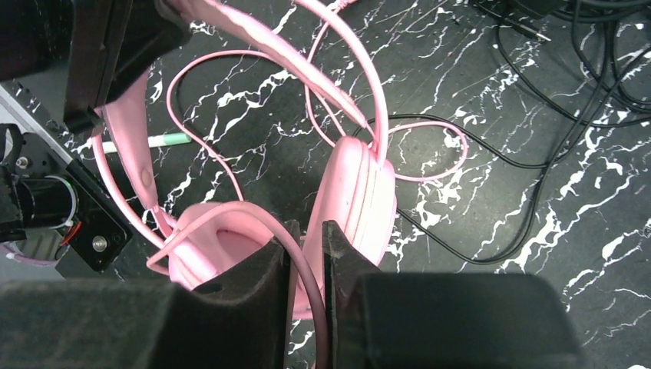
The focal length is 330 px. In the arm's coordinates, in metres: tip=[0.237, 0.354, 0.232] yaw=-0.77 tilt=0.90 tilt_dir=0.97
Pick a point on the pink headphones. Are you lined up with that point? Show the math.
Pink headphones: at (365, 192)
Where the gripper would land, going straight down: (356, 205)
Offset right in the picture: about 0.021 m
Offset up in the picture: about 0.015 m
Picture right, in the arm's axes = (cos(yaw), sin(yaw)) = (cos(-0.77), sin(-0.77)) = (0.718, -0.696)
Picture up, in the arm's axes = (-sin(yaw), cos(yaw)) = (0.696, 0.718)
Move = offset right * picture right + offset up * picture up = 0.021 * (0.718, -0.696) + 0.015 * (0.696, 0.718) = (0.026, -0.004) m
New position = tip + move = (0.237, 0.354) + (0.026, -0.004) = (0.263, 0.350) m
Length of the move = sqrt(0.026^2 + (-0.004)^2) = 0.026 m
Lined up (within 0.02 m)? 0.026 >= 0.02, so no
